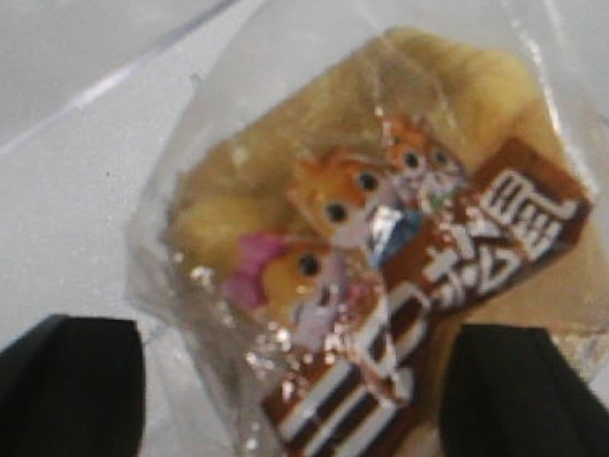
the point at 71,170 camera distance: 13.3in
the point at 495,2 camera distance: 14.9in
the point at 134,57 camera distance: 14.6in
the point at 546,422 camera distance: 3.7in
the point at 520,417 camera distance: 3.7in
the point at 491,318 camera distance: 4.9in
